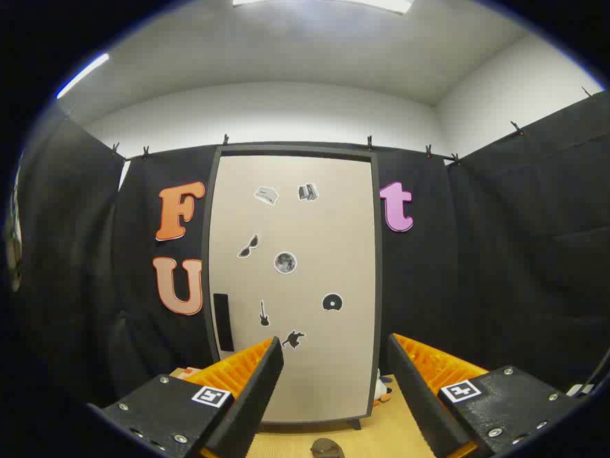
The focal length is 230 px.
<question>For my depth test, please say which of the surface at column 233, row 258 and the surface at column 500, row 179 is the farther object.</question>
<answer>The surface at column 500, row 179 is deeper.</answer>
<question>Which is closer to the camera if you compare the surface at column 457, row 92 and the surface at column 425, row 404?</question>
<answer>The closer one is the surface at column 425, row 404.</answer>
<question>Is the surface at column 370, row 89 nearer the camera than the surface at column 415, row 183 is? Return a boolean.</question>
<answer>false</answer>
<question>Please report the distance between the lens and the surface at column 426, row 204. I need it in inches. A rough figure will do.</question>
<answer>Its depth is about 45 inches.</answer>
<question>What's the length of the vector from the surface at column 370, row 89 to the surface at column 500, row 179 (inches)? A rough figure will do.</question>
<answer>Close to 56 inches.</answer>
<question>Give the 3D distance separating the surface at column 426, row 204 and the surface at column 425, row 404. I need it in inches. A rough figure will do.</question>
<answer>It comes to 51 inches.</answer>
